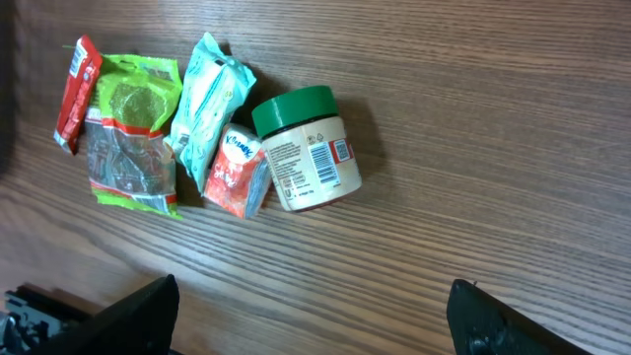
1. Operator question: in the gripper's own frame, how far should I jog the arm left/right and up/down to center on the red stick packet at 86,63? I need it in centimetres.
left: 22.1 cm, up: 4.3 cm
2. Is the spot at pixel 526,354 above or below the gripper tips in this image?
below
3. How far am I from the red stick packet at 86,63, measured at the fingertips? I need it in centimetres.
33.8 cm
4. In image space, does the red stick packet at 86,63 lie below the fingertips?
no
